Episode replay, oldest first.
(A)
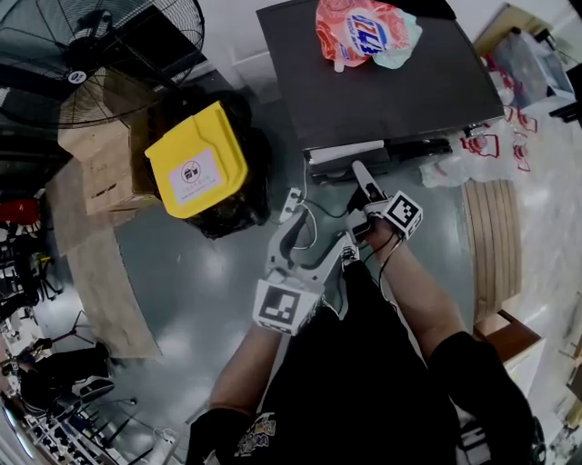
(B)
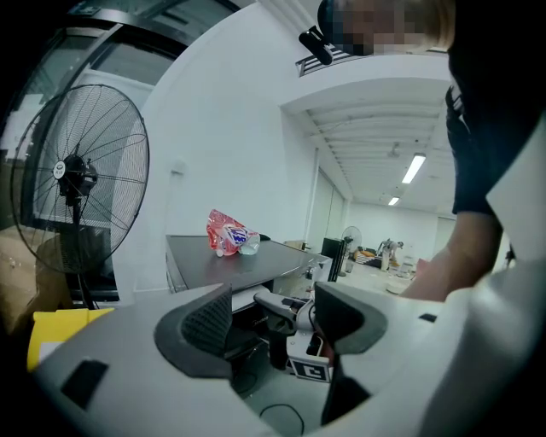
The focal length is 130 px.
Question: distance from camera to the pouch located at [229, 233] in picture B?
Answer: 18.7 in

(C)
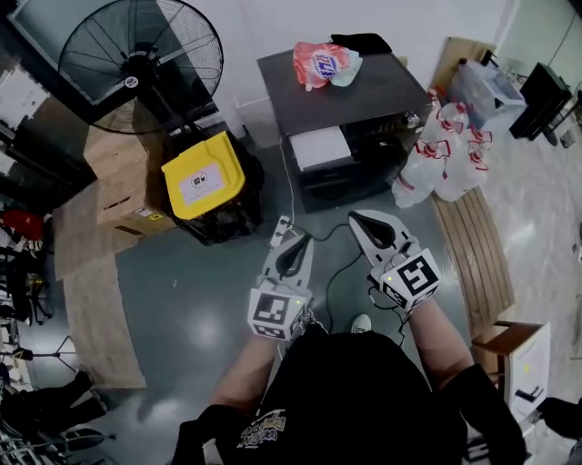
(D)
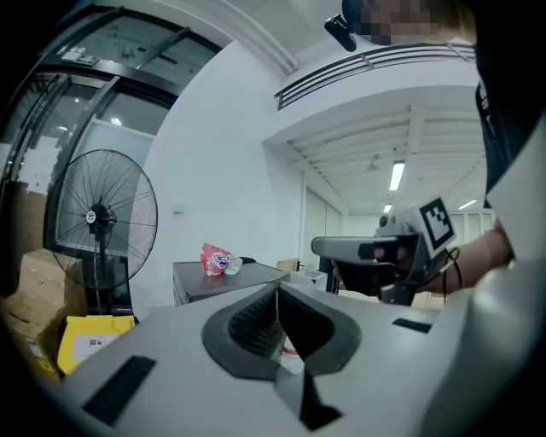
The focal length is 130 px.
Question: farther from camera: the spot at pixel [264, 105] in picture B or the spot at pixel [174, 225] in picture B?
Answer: the spot at pixel [264, 105] in picture B

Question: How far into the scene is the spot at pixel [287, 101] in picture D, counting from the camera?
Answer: 69.9 in

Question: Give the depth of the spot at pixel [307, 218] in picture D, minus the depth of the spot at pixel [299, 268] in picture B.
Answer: 93.9 in

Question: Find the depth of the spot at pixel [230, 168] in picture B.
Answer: 40.1 in

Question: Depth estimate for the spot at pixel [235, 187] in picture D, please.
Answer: 54.2 in

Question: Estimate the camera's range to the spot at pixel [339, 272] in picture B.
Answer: 116.5 in

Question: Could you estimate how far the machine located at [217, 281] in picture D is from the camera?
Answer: 21.2 in

